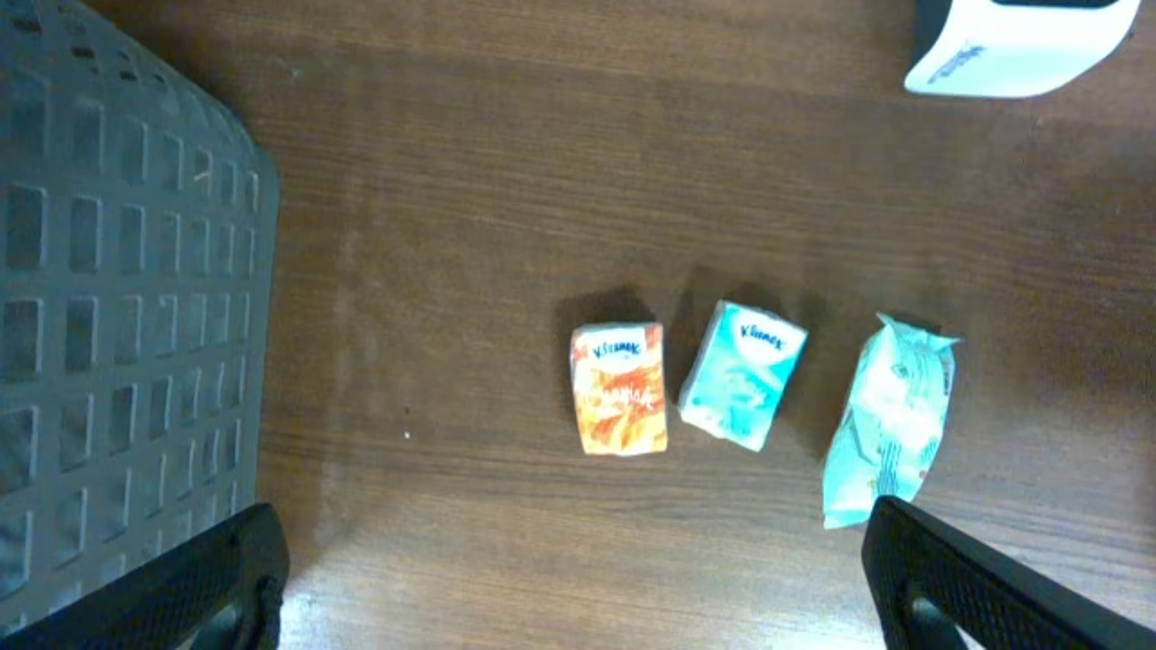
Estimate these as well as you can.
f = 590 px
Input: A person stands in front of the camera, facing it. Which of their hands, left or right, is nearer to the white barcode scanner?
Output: left
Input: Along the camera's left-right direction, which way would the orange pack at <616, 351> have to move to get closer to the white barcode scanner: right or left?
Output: right
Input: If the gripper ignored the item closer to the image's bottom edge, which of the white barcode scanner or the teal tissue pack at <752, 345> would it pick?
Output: the white barcode scanner
